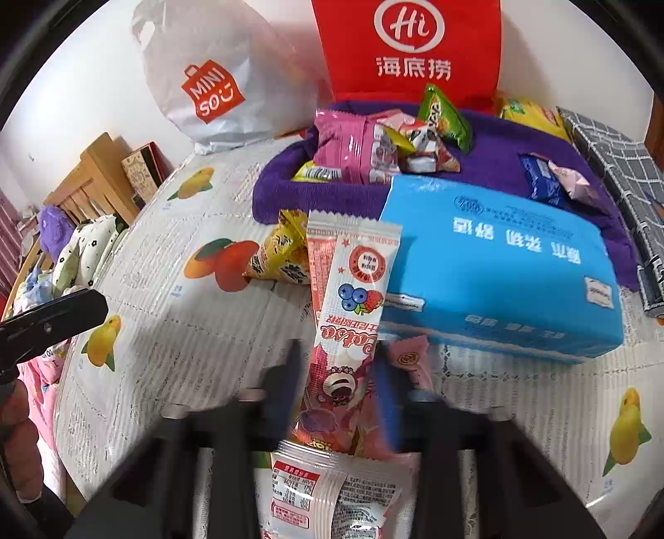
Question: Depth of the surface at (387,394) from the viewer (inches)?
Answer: 3.1 inches

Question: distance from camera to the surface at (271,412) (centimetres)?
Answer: 6.9 centimetres

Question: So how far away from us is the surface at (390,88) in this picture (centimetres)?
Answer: 25.9 centimetres

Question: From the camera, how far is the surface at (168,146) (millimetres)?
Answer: 524 millimetres

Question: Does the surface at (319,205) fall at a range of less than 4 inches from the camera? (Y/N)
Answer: N

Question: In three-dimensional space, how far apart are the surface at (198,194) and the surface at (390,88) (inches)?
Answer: 11.3 inches

